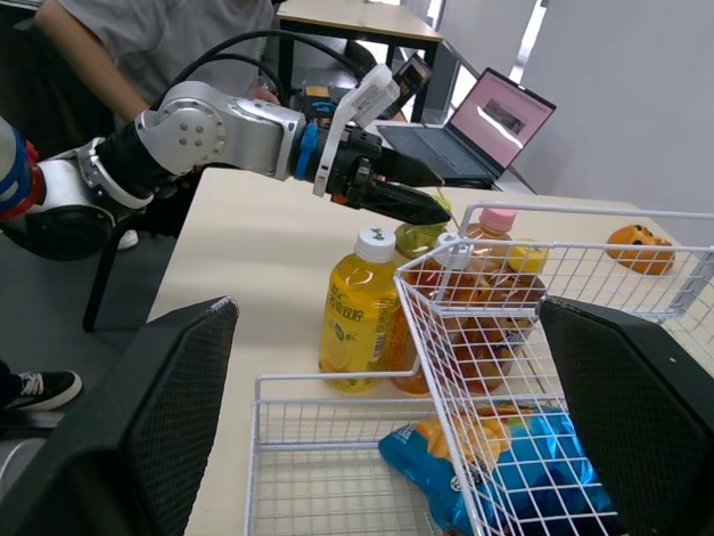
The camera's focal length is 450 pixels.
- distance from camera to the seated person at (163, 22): 918 mm
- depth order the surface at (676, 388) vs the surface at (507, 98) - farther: the surface at (507, 98)
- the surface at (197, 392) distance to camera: 77 mm
